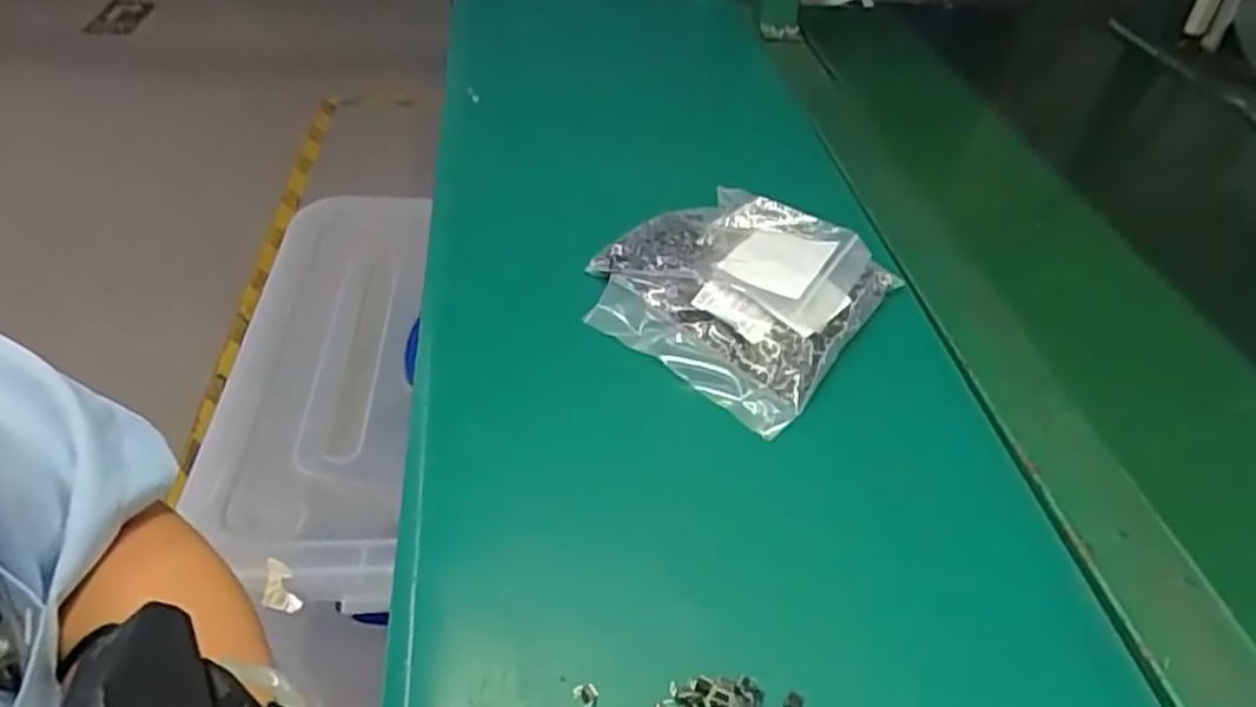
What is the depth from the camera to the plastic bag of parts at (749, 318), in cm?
45.8
